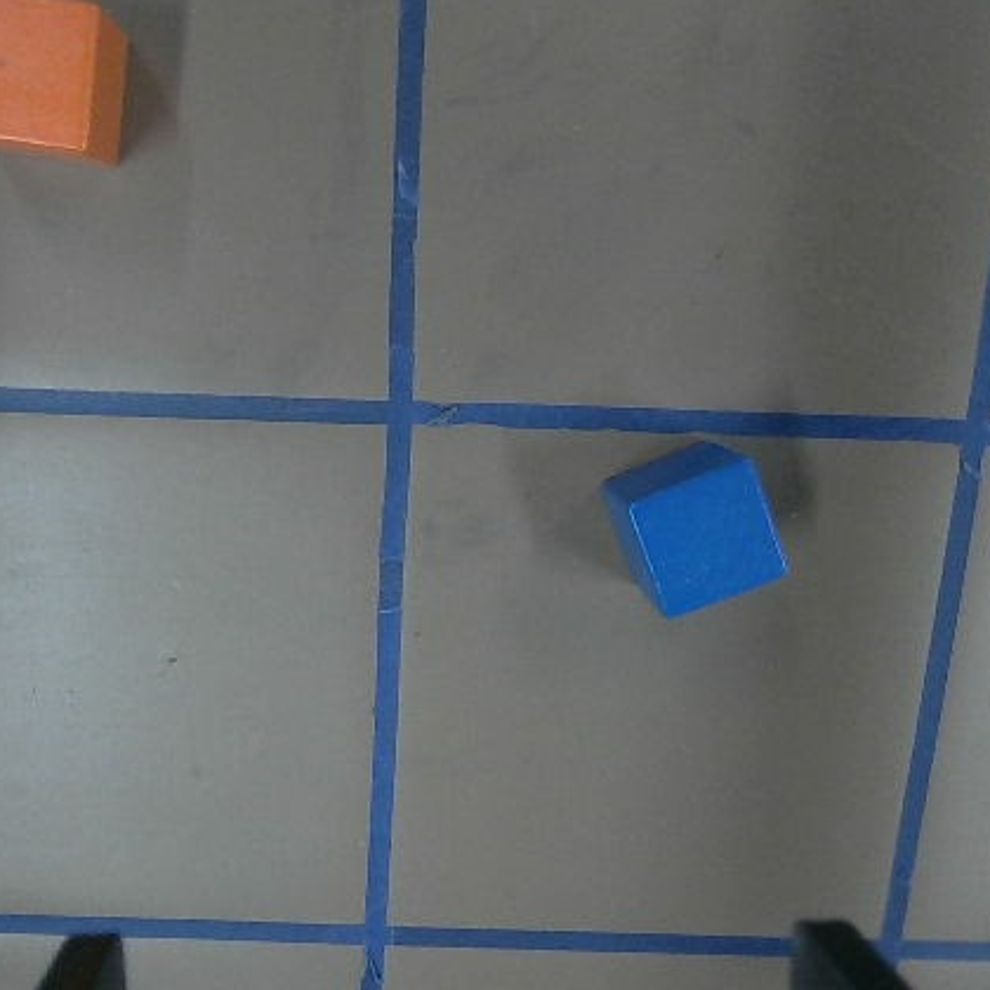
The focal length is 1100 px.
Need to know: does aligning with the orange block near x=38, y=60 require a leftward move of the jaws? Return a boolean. true
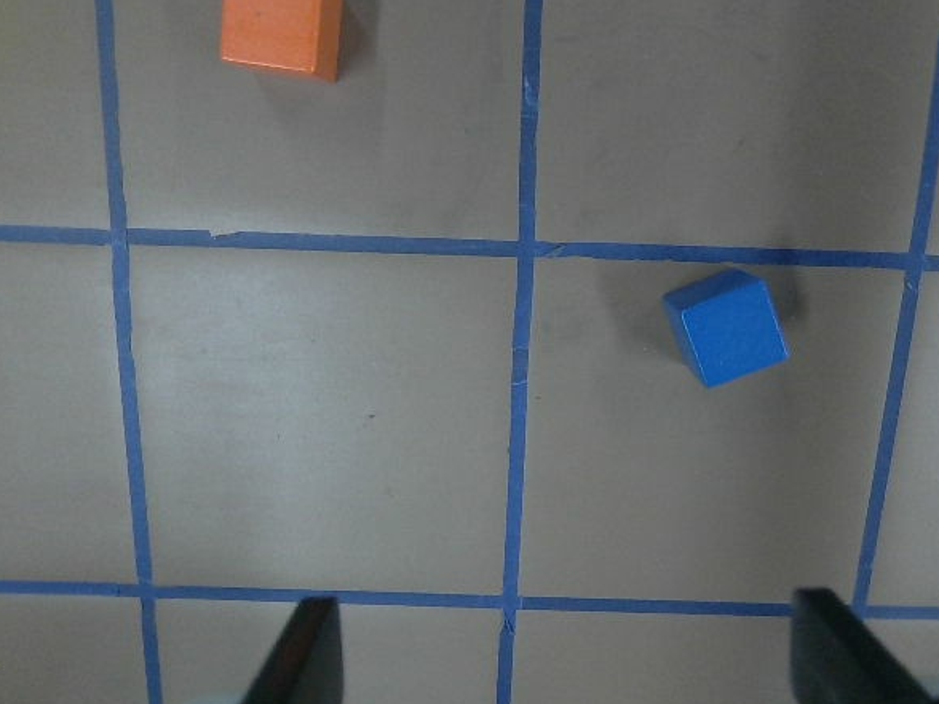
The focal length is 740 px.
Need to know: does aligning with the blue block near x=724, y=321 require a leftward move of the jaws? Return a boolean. false
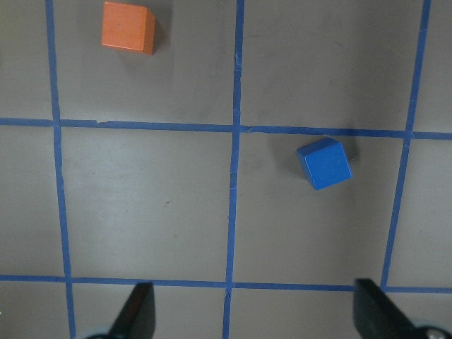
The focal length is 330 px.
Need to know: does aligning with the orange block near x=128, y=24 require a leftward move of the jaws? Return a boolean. true
